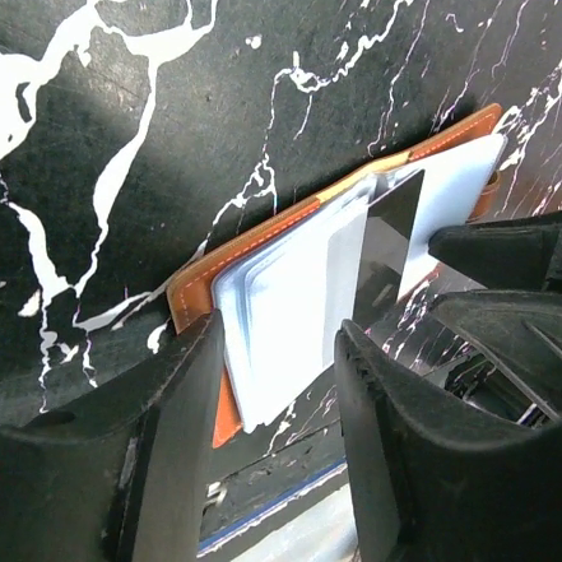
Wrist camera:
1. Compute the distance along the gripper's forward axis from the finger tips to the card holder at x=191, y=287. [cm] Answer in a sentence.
The remaining forward travel before the fingers are even with the card holder at x=191, y=287 is 0.7 centimetres.
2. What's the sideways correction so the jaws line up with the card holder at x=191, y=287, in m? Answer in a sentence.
I need to move sideways to line up with the card holder at x=191, y=287, and the move is 0.025 metres left.
